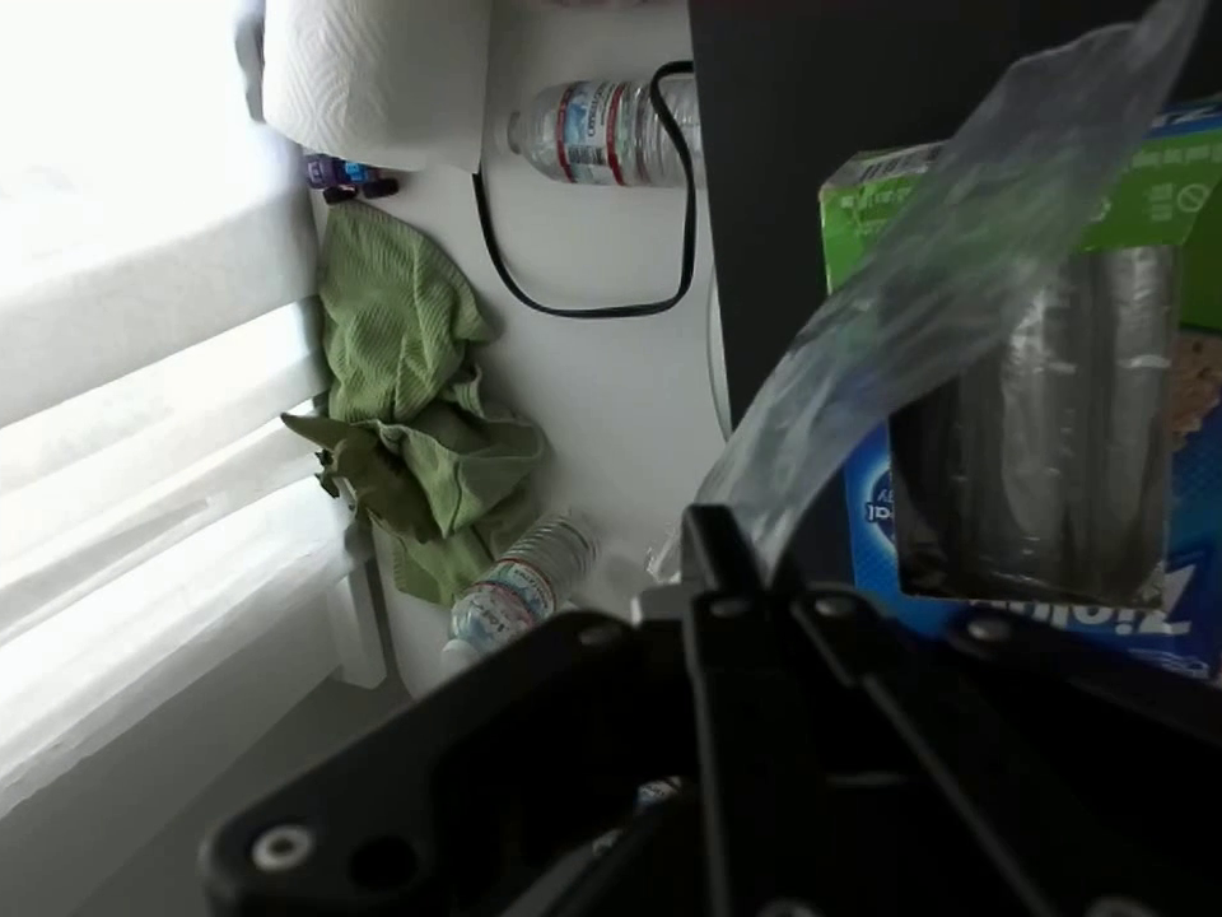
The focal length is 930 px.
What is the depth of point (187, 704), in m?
0.78
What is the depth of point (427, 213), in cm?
73.3
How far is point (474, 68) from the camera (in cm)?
63.5
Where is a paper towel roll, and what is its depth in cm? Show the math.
Location: (373, 61)
Edges: (264, 78), (484, 86)
Span in the image = sqrt((484 - 264)^2 + (86 - 78)^2) = 220 px
True span ≈ 14.6 cm
Depth = focal length * true span / span in the image = 930 * 14.6 / 220 = 61.7 cm
